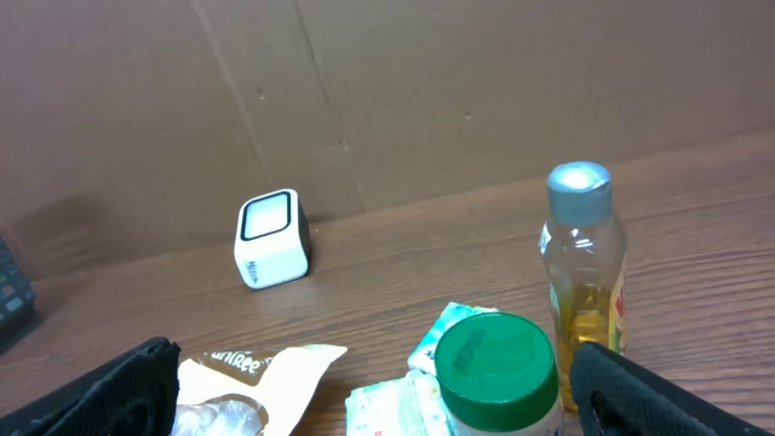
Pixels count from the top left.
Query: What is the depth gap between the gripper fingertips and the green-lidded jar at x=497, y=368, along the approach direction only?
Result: About 84 mm.
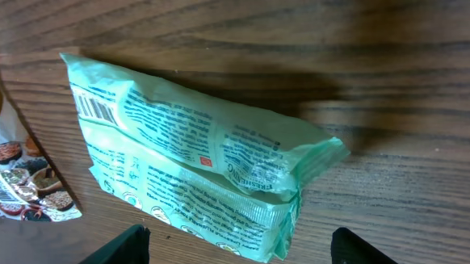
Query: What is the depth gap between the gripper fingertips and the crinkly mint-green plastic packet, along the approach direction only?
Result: About 17 mm.
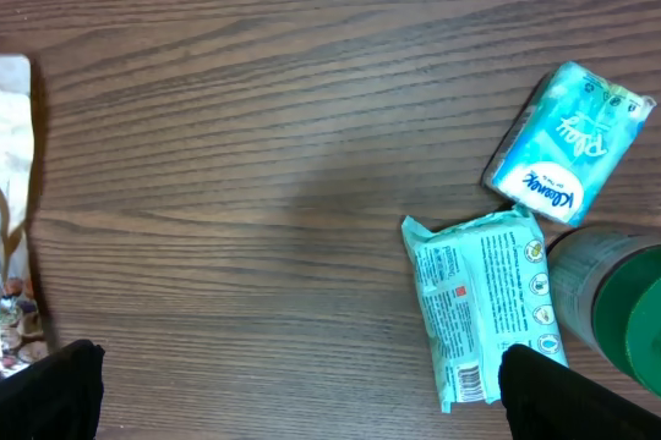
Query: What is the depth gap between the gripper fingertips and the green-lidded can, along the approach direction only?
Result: About 72 mm.
